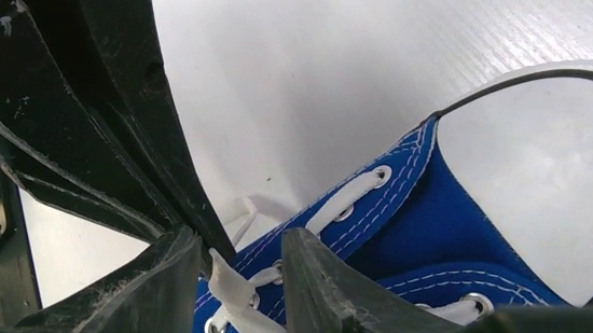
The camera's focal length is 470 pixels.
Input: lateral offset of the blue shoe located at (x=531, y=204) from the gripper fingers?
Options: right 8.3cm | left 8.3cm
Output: right 8.3cm
